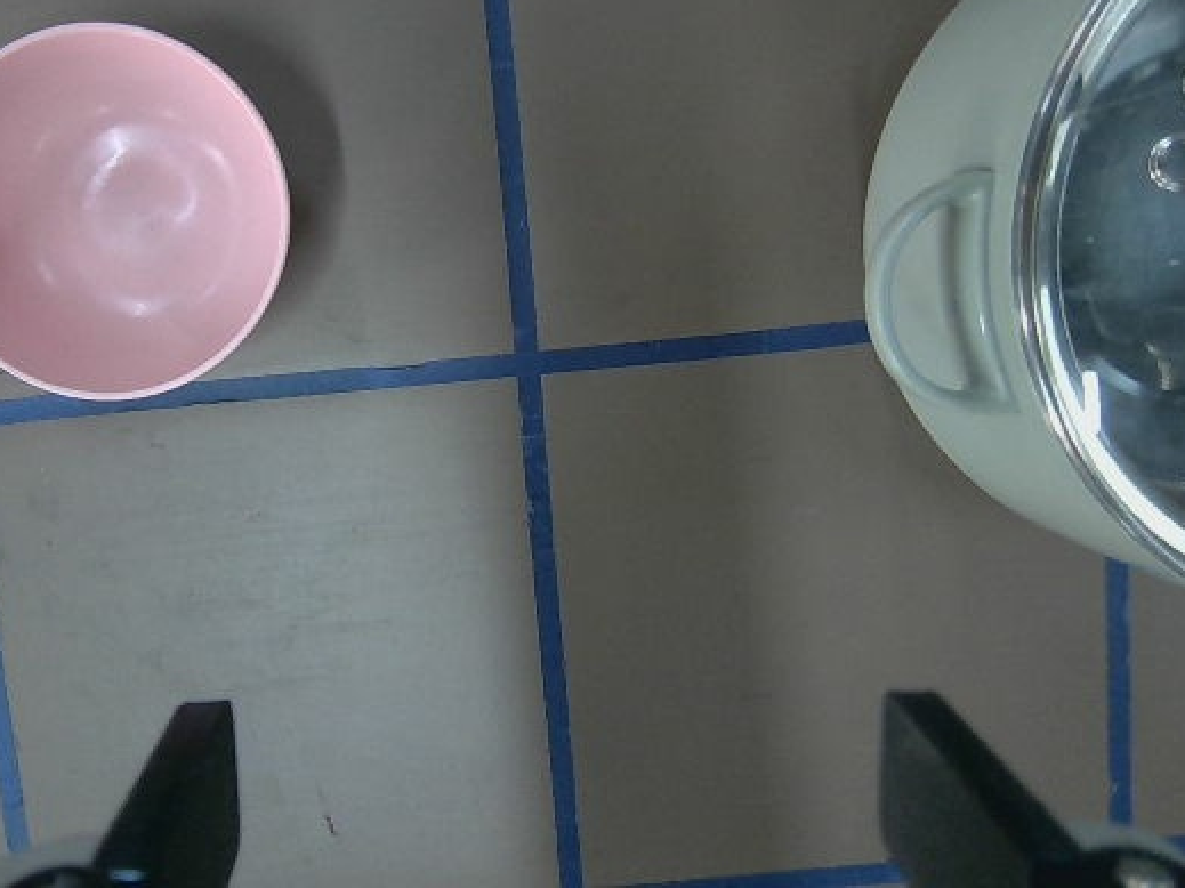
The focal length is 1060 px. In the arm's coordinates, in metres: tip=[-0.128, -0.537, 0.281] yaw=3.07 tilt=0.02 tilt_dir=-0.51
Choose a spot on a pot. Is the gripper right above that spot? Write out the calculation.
Pot: at (1026, 224)
Where the gripper would land: (511, 416)
Gap right in the picture ≈ 0.142 m
Gap up in the picture ≈ 0.076 m
Picture right, in the arm's axes = (cos(yaw), sin(yaw)) = (cos(3.07), sin(3.07)) = (-0.997, 0.072)
Picture up, in the arm's axes = (-sin(yaw), cos(yaw)) = (-0.072, -0.997)
Move = gap right × picture right + gap up × picture up = 0.142 × (-0.997, 0.072) + 0.076 × (-0.072, -0.997) = (-0.147, -0.066) m
New position = tip + move = (-0.128, -0.537) + (-0.147, -0.066) = (-0.275, -0.603) m
Length of the move = √((-0.147)² + (-0.066)²) = 0.161 m
Lined up (within 0.02 m)? 0.161 ≥ 0.02, so no
